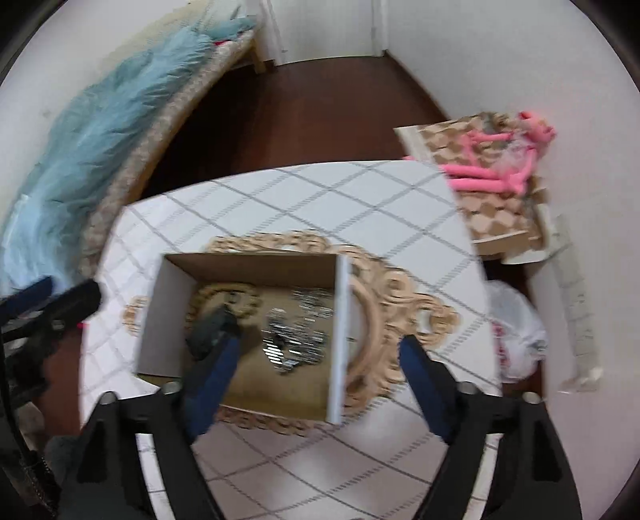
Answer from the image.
> I'd like the distance from the camera to the spot at <273, 261>. Answer in mm. No need to be exact.
202
> What is the depth value of the spot at <308, 410> (mm)? No need to be exact.
187
> Checking: how far is the spot at <479, 119> from my camera right now (mm)? No need to be exact.
568
> How much extra distance from the camera does the spot at <463, 256> have compared with the spot at <401, 476> (mm)? No need to be exact.
80
